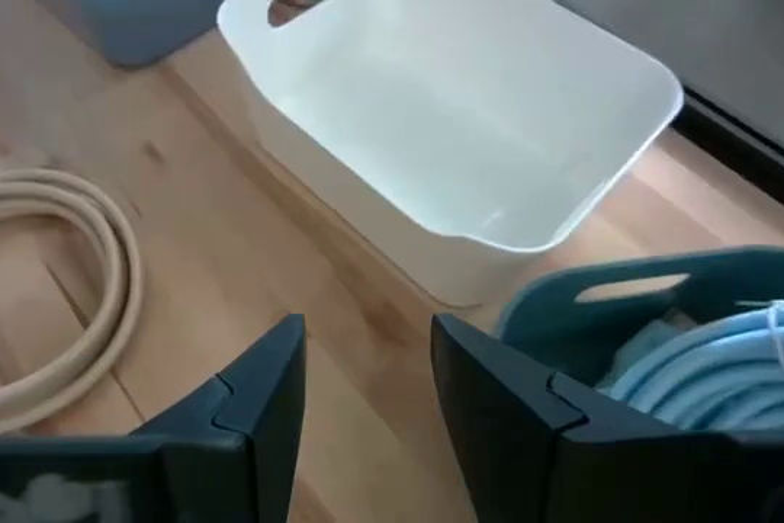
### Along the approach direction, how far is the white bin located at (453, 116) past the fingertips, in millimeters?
224

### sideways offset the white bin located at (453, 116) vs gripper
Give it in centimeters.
right by 6.7

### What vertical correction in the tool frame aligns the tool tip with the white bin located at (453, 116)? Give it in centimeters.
up by 3.4

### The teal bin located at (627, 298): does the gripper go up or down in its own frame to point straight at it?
down

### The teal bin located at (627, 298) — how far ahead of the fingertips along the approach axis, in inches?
3.4

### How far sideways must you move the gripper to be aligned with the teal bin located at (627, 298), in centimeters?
right by 11.4

